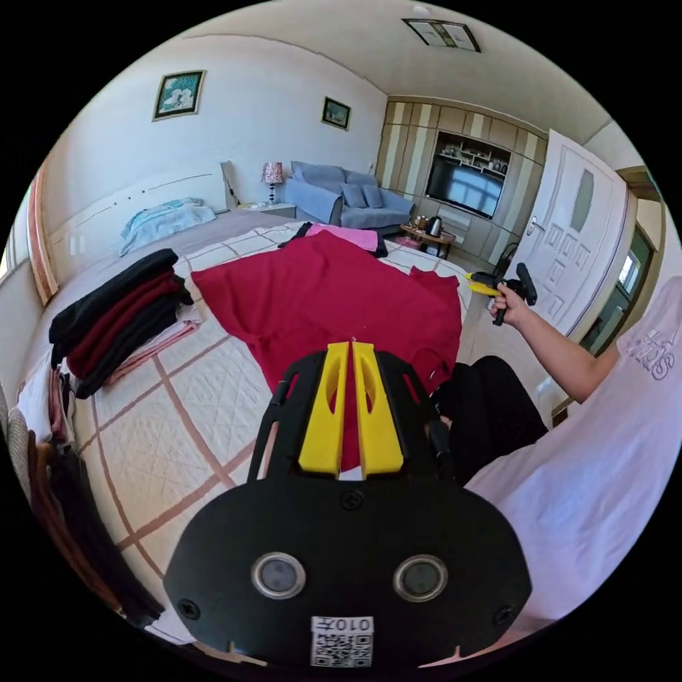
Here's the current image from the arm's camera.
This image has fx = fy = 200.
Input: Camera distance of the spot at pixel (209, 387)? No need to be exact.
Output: Approximately 274 mm
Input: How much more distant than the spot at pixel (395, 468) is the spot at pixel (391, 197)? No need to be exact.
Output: Approximately 2822 mm
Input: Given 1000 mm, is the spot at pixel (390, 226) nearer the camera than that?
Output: No
